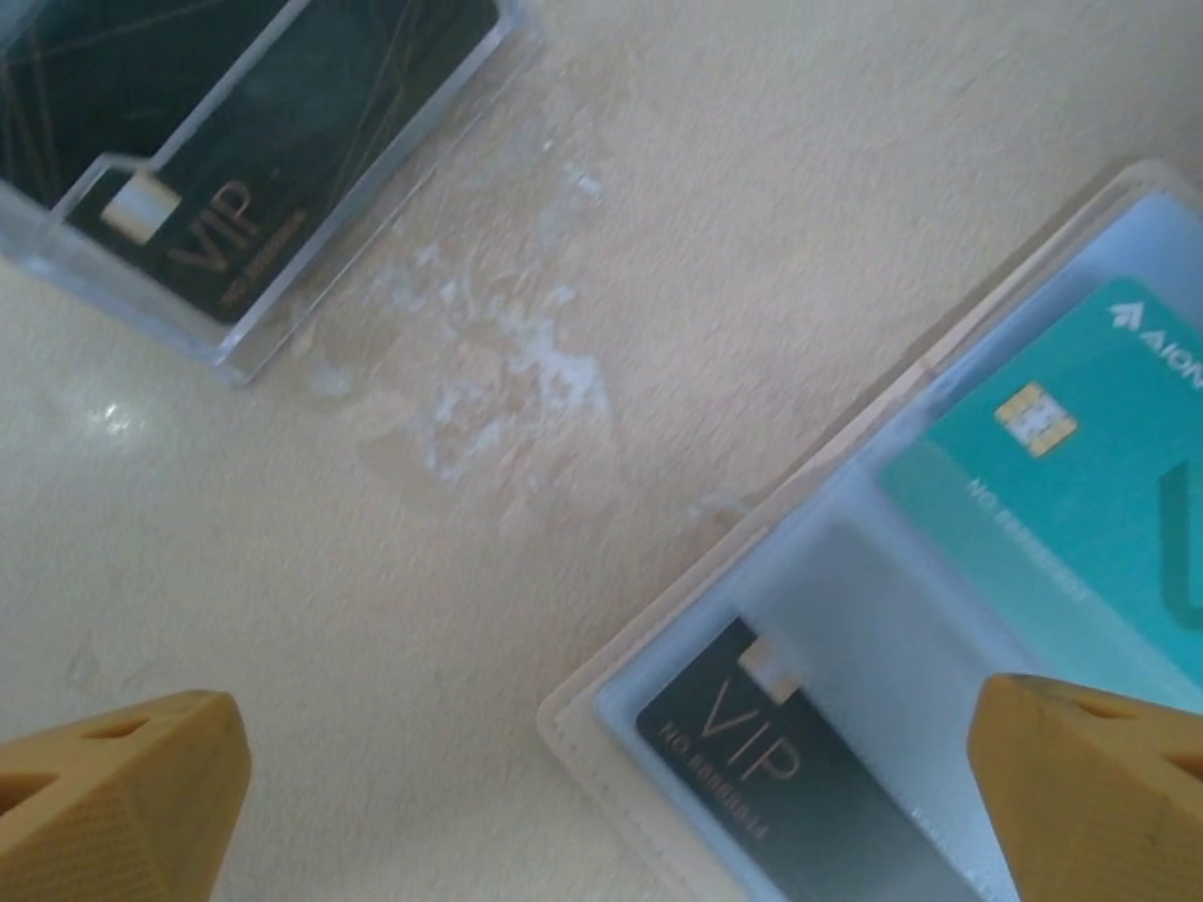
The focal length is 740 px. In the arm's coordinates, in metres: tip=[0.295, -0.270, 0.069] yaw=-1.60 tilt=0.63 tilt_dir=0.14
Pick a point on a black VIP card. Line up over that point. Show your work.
Black VIP card: at (741, 737)
Going straight down, the gripper lands at: (631, 663)
Gap right in the image ≈ 0.021 m
Gap up in the image ≈ -0.013 m
Image right, in the arm's axes = (cos(yaw), sin(yaw)) = (cos(-1.60), sin(-1.60)) = (-0.029, -1.000)
Image up, in the arm's axes = (-sin(yaw), cos(yaw)) = (1.000, -0.029)
Move = gap right * image right + gap up * image up = 0.021 * (-0.029, -1.000) + (-0.013) * (1.000, -0.029) = (-0.014, -0.021) m
New position = tip + move = (0.295, -0.270) + (-0.014, -0.021) = (0.281, -0.291) m
Length of the move = sqrt((-0.014)^2 + (-0.021)^2) = 0.025 m
Lined up already (within 0.02 m)? 0.025 >= 0.02, so no
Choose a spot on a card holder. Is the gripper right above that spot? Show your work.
Card holder: at (861, 621)
Going straight down, the gripper lands at: (631, 663)
Gap right in the image ≈ 0.044 m
Gap up in the image ≈ 0.008 m
Image right, in the arm's axes = (cos(yaw), sin(yaw)) = (cos(-1.60), sin(-1.60)) = (-0.029, -1.000)
Image up, in the arm's axes = (-sin(yaw), cos(yaw)) = (1.000, -0.029)
Move = gap right * image right + gap up * image up = 0.044 * (-0.029, -1.000) + 0.008 * (1.000, -0.029) = (0.007, -0.044) m
New position = tip + move = (0.295, -0.270) + (0.007, -0.044) = (0.302, -0.314) m
Length of the move = sqrt(0.007^2 + (-0.044)^2) = 0.045 m
Lined up (within 0.02 m)? 0.045 >= 0.02, so no
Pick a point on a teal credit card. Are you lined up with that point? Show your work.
Teal credit card: at (1055, 487)
Going straight down, the gripper lands at: (631, 663)
Gap right in the image ≈ 0.076 m
Gap up in the image ≈ 0.032 m
Image right, in the arm's axes = (cos(yaw), sin(yaw)) = (cos(-1.60), sin(-1.60)) = (-0.029, -1.000)
Image up, in the arm's axes = (-sin(yaw), cos(yaw)) = (1.000, -0.029)
Move = gap right * image right + gap up * image up = 0.076 * (-0.029, -1.000) + 0.032 * (1.000, -0.029) = (0.030, -0.077) m
New position = tip + move = (0.295, -0.270) + (0.030, -0.077) = (0.325, -0.347) m
Length of the move = sqrt(0.030^2 + (-0.077)^2) = 0.083 m
Lined up (within 0.02 m)? 0.083 >= 0.02, so no
